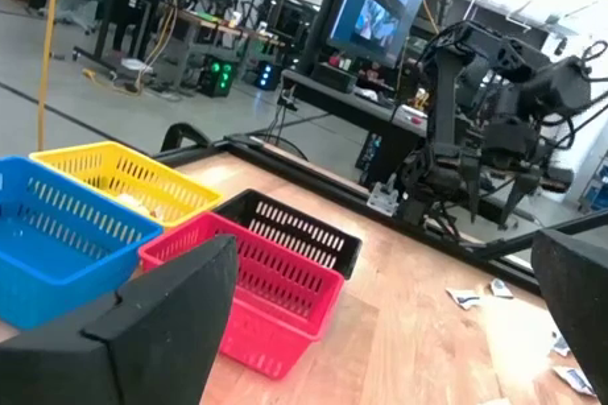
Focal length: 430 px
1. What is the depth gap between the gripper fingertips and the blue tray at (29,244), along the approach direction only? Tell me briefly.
Around 8.3 inches forward.
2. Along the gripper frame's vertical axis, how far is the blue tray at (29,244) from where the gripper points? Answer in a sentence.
You'd move 4.8 inches down.
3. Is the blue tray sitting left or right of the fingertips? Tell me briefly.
The blue tray? left.
